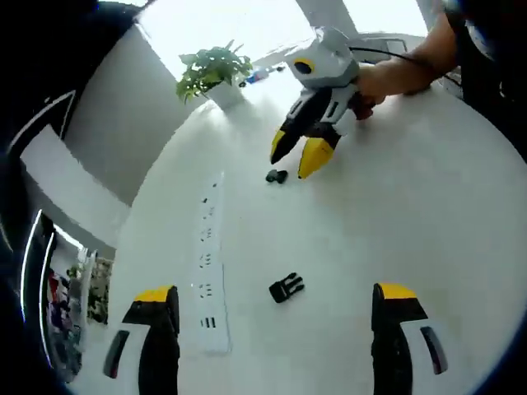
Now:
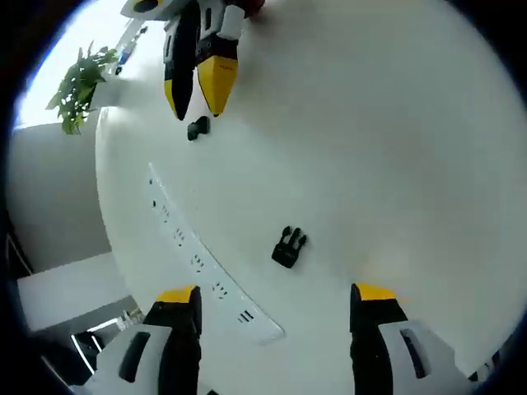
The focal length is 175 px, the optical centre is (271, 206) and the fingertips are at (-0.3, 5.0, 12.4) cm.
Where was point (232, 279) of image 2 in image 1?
[223, 287]
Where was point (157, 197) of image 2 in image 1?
[211, 198]
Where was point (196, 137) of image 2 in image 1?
[271, 181]
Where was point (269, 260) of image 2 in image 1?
[265, 289]
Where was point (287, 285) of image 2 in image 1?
[266, 315]
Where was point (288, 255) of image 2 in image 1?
[283, 292]
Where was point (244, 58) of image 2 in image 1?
[339, 149]
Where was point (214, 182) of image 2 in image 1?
[263, 216]
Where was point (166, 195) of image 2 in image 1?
[219, 202]
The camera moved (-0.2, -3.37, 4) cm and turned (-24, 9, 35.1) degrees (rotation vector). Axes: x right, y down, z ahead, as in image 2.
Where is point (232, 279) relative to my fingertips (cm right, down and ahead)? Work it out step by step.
In image 1: (223, 287)
Lens distortion: too large to triangulate
Depth by eye ≈ 16.6 cm
Right of the camera ≈ -4.0 cm
Down from the camera ≈ 7.5 cm
Offset = (right, down, depth) - fingertips = (-4.0, 7.5, 16.6) - (-0.3, 5.0, 12.4) = (-3.7, 2.5, 4.2) cm
Is that point where the fingertips would close? no
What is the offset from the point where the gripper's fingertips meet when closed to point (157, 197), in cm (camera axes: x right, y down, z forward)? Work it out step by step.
In image 1: (211, 198)
Lens distortion: too large to triangulate
Depth by eye ≈ 21.6 cm
Right of the camera ≈ -16.6 cm
Down from the camera ≈ -1.4 cm
Offset = (right, down, depth) - fingertips = (-16.6, -1.4, 21.6) - (-0.3, 5.0, 12.4) = (-16.3, -6.4, 9.2) cm
Is that point where the fingertips would close? no
